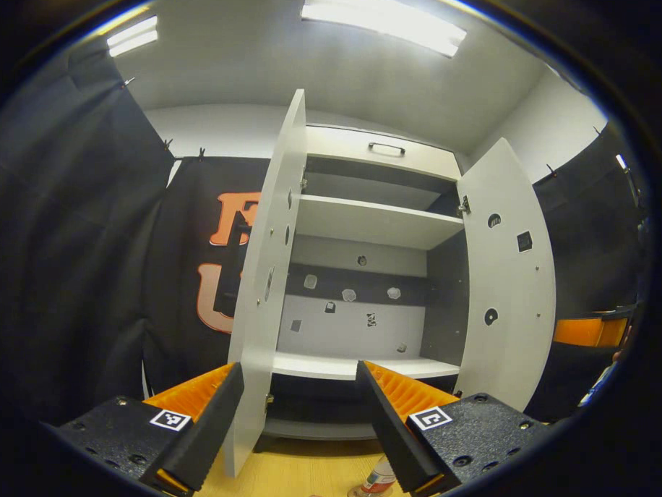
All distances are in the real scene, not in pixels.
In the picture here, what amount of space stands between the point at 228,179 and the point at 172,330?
2.735 feet

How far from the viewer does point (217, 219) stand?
922 millimetres

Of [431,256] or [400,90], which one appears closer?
[431,256]

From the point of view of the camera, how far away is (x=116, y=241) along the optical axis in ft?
1.843

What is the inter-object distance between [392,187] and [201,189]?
85.3 centimetres

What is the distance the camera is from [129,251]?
0.648m

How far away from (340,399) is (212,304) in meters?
0.636

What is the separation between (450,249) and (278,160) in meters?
0.594

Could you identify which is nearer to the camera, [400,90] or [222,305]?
[222,305]

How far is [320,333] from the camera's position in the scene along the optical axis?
0.689m

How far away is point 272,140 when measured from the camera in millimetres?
1845

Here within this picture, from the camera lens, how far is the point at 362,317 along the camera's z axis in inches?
28.26

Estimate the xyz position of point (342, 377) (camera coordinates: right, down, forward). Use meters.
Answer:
(0.034, 0.306, 0.415)

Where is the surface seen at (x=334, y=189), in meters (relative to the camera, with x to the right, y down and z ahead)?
(0.015, -0.233, 0.779)

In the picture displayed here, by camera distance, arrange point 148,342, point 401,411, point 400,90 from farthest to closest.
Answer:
point 400,90 > point 148,342 > point 401,411

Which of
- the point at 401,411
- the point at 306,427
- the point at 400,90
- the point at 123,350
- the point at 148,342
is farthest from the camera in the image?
the point at 400,90

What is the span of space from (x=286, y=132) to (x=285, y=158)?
0.178ft

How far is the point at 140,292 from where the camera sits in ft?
2.245

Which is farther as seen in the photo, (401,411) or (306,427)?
(306,427)

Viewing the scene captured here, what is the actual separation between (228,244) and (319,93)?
2.069 m

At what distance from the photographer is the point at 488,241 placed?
0.460 meters

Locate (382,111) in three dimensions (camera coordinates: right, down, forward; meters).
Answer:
(0.591, -1.604, 1.983)

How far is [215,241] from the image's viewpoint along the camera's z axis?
0.891 metres
